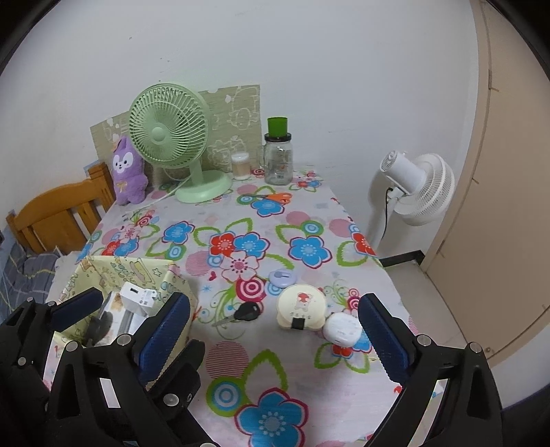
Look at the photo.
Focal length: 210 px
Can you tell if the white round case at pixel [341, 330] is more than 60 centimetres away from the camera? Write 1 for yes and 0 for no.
0

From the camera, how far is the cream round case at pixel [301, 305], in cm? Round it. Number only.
30

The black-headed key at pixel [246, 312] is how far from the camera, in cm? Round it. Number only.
30

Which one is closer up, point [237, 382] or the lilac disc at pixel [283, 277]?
point [237, 382]

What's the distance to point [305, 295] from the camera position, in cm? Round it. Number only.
31

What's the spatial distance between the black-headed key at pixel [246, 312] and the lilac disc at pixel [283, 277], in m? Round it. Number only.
0.08

